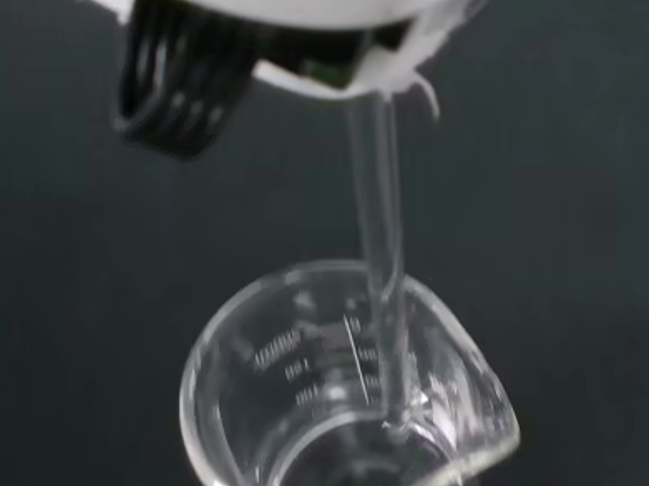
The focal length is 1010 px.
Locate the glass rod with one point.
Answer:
(384,261)

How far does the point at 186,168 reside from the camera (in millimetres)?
394

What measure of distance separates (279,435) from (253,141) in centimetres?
14.5

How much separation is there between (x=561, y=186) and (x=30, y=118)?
0.712ft

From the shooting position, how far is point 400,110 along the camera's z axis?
15.52 inches

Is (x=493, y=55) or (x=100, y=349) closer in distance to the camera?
(x=100, y=349)

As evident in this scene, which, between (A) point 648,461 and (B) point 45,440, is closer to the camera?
(A) point 648,461

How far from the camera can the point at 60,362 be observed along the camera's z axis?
0.354 m

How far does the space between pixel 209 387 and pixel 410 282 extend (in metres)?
0.053

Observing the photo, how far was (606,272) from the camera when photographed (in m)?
0.342

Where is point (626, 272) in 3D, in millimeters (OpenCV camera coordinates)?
(100, 10, 341)

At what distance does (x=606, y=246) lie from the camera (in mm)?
348

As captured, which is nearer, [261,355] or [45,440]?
[261,355]

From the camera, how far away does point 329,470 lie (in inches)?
12.02

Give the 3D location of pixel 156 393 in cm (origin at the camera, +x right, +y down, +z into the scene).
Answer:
(-5.7, 5.1, 34.2)

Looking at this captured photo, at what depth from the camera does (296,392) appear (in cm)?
28.1

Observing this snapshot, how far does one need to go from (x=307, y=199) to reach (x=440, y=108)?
6.4 centimetres

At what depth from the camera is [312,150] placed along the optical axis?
390 millimetres
